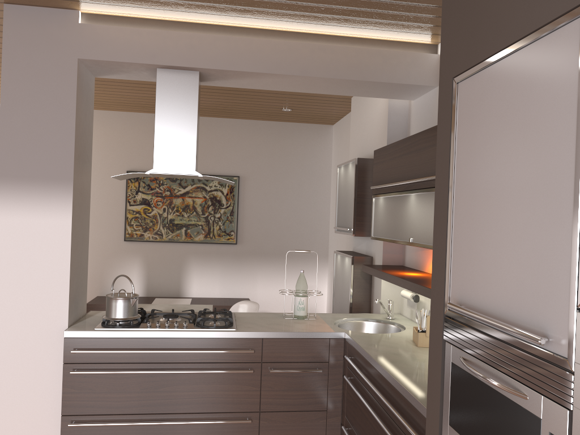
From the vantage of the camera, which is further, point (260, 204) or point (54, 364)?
point (260, 204)

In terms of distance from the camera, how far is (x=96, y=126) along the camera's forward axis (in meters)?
5.67

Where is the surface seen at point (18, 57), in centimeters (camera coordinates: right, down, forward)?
(-151, -89, 279)

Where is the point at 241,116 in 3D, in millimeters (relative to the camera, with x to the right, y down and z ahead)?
(-562, -1152, 5757)

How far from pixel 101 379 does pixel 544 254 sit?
2.46m

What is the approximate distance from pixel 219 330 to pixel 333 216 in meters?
3.17

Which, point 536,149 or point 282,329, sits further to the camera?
point 282,329

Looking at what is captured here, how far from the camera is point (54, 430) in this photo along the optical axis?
283 cm

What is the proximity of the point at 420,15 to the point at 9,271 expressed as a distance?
8.75ft

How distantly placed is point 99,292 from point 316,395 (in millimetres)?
3569

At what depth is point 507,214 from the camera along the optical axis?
4.26ft

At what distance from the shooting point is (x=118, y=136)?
570cm

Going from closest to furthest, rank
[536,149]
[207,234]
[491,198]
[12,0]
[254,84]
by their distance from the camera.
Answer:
[536,149] < [491,198] < [12,0] < [254,84] < [207,234]

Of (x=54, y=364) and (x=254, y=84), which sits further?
(x=254, y=84)

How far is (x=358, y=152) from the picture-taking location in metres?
4.34

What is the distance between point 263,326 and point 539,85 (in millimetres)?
2246

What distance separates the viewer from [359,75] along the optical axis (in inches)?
121

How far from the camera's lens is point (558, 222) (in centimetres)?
111

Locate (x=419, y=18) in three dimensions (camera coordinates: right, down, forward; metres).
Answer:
(0.72, -1.10, 2.78)

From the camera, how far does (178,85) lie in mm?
2992

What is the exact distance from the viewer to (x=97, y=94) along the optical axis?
4.92 meters

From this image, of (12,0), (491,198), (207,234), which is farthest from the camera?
(207,234)

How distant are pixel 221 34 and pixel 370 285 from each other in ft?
6.84
